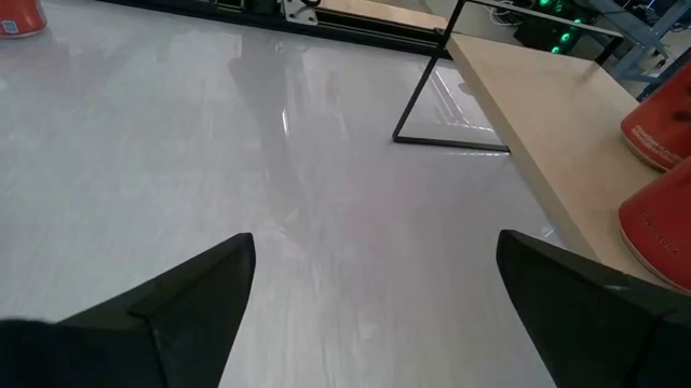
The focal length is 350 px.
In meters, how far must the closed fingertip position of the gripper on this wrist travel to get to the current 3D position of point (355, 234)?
0.235

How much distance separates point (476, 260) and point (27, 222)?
0.396 meters

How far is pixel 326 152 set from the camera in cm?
40.6

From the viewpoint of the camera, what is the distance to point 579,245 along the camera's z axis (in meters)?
0.208

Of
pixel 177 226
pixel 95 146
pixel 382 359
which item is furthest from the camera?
pixel 95 146

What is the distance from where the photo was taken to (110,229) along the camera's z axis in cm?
28.3

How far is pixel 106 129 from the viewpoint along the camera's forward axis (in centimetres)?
34.5

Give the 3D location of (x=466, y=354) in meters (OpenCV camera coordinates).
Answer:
(0.104, 0.137, 0.295)

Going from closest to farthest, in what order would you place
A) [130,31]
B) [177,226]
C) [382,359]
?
[382,359] < [177,226] < [130,31]

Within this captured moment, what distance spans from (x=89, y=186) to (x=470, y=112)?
49.7 centimetres

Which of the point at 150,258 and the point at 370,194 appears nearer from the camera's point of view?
the point at 150,258

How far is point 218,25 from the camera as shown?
1.699ft

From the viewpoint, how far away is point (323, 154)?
402mm

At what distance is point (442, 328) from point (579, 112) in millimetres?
226

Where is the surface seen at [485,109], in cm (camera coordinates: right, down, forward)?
(11.8, -6.9, 29.1)

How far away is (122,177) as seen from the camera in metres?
0.316

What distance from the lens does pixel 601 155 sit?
0.879ft

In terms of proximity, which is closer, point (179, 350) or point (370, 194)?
point (179, 350)

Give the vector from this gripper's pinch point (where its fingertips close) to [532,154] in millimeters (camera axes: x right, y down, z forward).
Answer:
(122, -44, 135)

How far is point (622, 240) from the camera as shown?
8.17 inches

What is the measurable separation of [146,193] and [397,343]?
0.832 ft

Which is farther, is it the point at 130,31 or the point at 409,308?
the point at 130,31

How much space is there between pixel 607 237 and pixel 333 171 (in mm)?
253

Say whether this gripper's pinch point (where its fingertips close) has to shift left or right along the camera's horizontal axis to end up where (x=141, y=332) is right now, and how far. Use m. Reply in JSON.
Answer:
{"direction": "left", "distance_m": 0.043}

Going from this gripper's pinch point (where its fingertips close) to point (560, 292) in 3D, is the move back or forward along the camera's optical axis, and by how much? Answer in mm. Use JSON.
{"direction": "back", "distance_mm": 29}

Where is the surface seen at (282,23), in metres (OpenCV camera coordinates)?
(-0.096, -0.264, 0.545)

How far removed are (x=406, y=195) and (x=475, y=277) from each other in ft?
0.366
